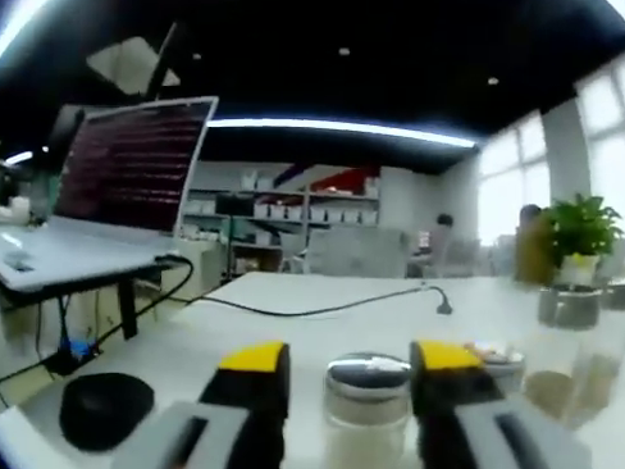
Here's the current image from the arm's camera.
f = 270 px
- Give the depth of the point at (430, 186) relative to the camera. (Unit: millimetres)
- About 5326 millimetres.
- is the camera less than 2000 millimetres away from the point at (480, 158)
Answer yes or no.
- no
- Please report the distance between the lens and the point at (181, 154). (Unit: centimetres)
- The point at (181, 154) sits about 34.6 centimetres away.
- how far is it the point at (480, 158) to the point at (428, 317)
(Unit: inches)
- Around 173.7 inches, point to point.
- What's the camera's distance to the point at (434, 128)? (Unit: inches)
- About 138.6 inches from the camera.
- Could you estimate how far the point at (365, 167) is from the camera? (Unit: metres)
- The camera is 5.375 metres from the point at (365, 167).
